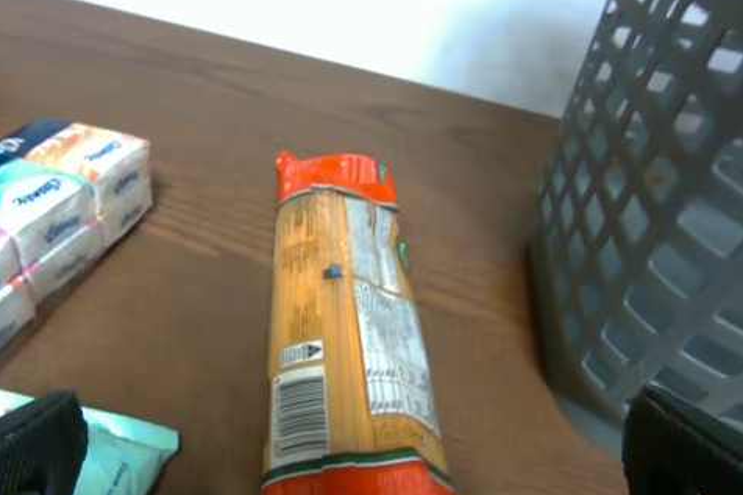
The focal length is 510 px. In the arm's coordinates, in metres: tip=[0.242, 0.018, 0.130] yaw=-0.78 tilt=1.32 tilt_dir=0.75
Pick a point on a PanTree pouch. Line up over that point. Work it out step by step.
PanTree pouch: pixel (131, 445)
Going straight down, the gripper lands: below the picture
Offset right in the picture ≈ -0.058 m
Offset up in the picture ≈ 0.052 m
Picture right, in the arm's axes = (cos(yaw), sin(yaw)) = (cos(-0.78), sin(-0.78)) = (0.711, -0.703)
Picture up, in the arm's axes = (-sin(yaw), cos(yaw)) = (0.703, 0.711)
Move = offset right * picture right + offset up * picture up = -0.058 * (0.711, -0.703) + 0.052 * (0.703, 0.711) = (-0.005, 0.078) m
New position = tip + move = (0.242, 0.018) + (-0.005, 0.078) = (0.237, 0.096) m
Distance to move = sqrt((-0.005)^2 + 0.078^2) = 0.078 m
Lined up before moving (within 0.02 m)? 0.078 >= 0.02, so no
